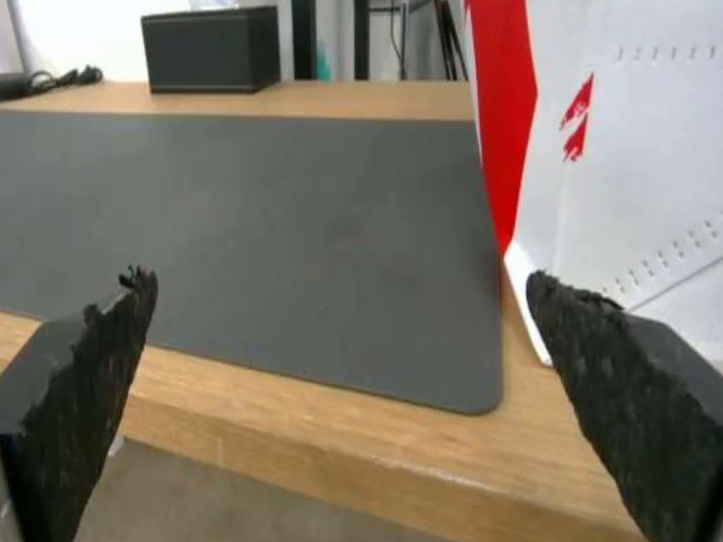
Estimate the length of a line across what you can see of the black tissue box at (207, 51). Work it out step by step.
Real span ≈ 22.9 cm
Opposite edges: (145, 55), (277, 48)
Span in the image = √((277 - 145)² + (55 - 48)²) = 132 px
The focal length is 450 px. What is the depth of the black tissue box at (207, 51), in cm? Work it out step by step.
Depth = focal length · real span / span in the image = 450 · 22.9 / 132 = 78.1 cm
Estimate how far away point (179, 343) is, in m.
0.22
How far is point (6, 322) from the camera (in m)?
0.24
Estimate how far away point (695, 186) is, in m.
0.16
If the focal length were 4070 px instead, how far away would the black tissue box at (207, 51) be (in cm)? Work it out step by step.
Depth = focal length · real span / span in the image = 4070 · 22.9 / 132 = 706.1 cm
